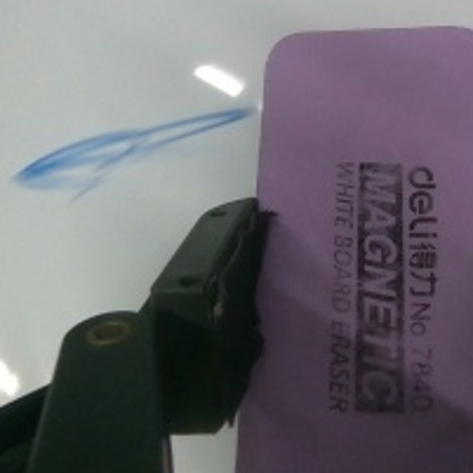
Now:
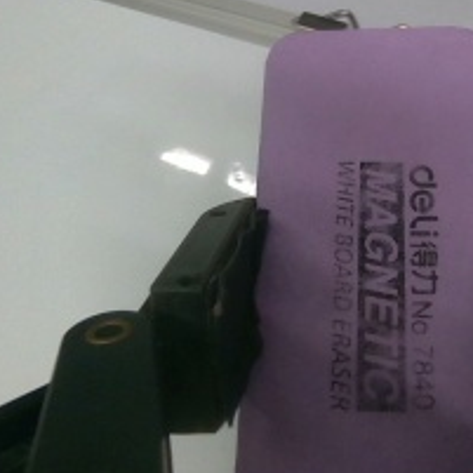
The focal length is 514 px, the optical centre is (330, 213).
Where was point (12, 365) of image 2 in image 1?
[74, 242]
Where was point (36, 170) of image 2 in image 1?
[109, 29]
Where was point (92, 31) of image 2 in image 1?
out of view
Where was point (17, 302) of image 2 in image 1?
[82, 173]
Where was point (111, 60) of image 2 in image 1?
out of view
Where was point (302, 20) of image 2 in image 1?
out of view
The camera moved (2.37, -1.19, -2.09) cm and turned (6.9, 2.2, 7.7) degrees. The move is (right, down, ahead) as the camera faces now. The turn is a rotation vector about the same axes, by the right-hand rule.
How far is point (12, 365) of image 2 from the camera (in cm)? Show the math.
Match in image 1: (74, 242)
Lens distortion: small
Without the rotation = (74, 242) rotated by (-6.9, -2.2, -7.7) degrees = (55, 343)
Shift in x = 55 - 12 = 43 px
Pixels from centre = 55 - 330 = -275 px
Depth = (focal length · move right - pixels from centre · move ahead) / shift = (514 · 2.37 - (-275) · (-2.09)) / 43 = (1218.18 - 574.75) / 43 = 643.43 / 43 = 15.0 cm
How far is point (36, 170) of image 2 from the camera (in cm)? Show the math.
Match in image 1: (109, 29)
Lens distortion: small
Without the rotation = (109, 29) rotated by (-6.9, -2.2, -7.7) degrees = (74, 125)
Shift in y = 125 - 170 = -45 px
Pixels from centre = 125 - 213 = -88 px
Depth = (focal length · move down - pixels from centre · move ahead) / shift = (514 · (-1.19) - (-88) · (-2.09)) / (-45) = (-611.66 - 183.92) / (-45) = -795.58 / (-45) = 17.7 cm
